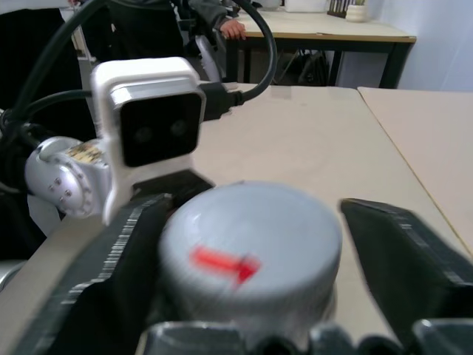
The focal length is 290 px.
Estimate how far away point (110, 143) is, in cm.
13.7
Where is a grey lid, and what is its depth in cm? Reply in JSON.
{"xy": [264, 222], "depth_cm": 8.0}
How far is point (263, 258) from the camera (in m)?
0.069
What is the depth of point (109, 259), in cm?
6.1
